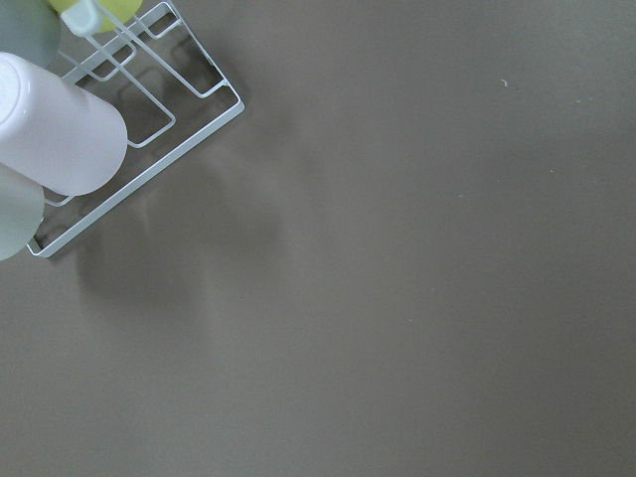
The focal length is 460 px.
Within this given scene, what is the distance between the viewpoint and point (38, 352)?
406mm

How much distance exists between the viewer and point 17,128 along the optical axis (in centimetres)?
26.0

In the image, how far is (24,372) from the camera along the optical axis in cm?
40.5

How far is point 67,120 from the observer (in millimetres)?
284

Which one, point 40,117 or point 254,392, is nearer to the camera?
point 40,117

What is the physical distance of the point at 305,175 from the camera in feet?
1.316

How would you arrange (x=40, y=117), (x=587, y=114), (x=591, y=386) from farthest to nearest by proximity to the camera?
1. (x=587, y=114)
2. (x=591, y=386)
3. (x=40, y=117)

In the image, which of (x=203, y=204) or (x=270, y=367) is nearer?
(x=270, y=367)

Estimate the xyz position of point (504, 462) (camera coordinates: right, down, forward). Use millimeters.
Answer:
(139, 166, 345)

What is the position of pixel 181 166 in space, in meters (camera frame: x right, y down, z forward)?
(-0.124, -0.068, 0.418)

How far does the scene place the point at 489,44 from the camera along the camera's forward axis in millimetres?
400

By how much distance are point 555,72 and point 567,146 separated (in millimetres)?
66

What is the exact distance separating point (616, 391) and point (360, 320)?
0.197 metres

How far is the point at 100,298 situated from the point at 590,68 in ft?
1.520

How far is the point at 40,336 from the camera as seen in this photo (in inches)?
16.07

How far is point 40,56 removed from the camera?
0.350 m

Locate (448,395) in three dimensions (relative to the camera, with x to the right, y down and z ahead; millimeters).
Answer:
(101, 119, 358)

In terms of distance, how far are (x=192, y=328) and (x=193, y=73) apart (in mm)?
234

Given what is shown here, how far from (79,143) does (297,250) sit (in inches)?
7.08

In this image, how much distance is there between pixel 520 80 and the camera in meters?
0.391

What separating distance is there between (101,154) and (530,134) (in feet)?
1.086

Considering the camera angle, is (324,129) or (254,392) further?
(324,129)

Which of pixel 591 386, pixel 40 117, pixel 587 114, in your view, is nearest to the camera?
pixel 40 117
